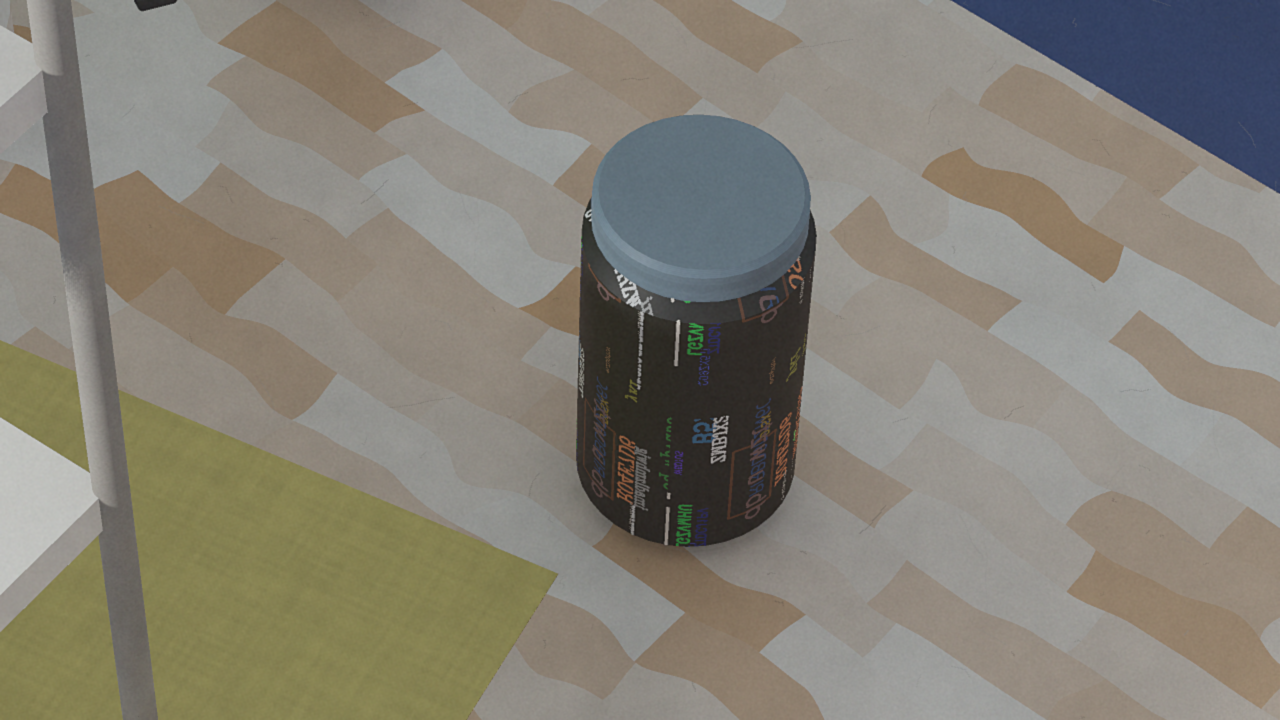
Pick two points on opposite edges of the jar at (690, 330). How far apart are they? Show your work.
Real size ≈ 7.2 cm
Edges: (579, 321), (806, 340)
Apparent size = √((806 − 579)² + (340 − 321)²) = 228 px
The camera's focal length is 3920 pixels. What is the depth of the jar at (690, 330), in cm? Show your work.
Depth = focal length × real size / apparent size = 3920 × 7.2 / 228 = 123.8 cm
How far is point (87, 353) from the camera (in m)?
1.021
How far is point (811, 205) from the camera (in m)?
1.394
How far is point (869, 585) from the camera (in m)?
1.289
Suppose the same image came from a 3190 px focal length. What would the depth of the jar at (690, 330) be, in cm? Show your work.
Depth = focal length × real size / apparent size = 3190 × 7.2 / 228 = 100.7 cm
